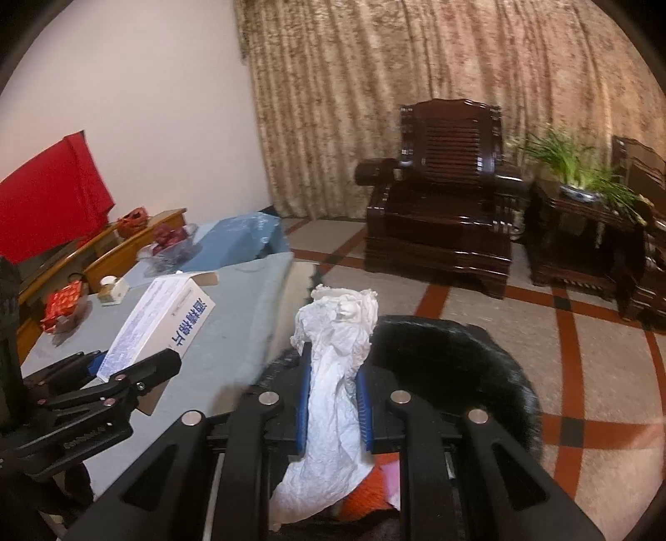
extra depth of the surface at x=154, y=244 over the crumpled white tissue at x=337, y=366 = 0.7 metres
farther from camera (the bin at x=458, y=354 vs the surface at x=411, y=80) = the surface at x=411, y=80
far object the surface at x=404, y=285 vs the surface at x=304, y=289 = the surface at x=404, y=285
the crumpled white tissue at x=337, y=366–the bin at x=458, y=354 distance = 0.3 metres
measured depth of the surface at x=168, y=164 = 1.6 metres
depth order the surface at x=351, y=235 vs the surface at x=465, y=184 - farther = the surface at x=351, y=235
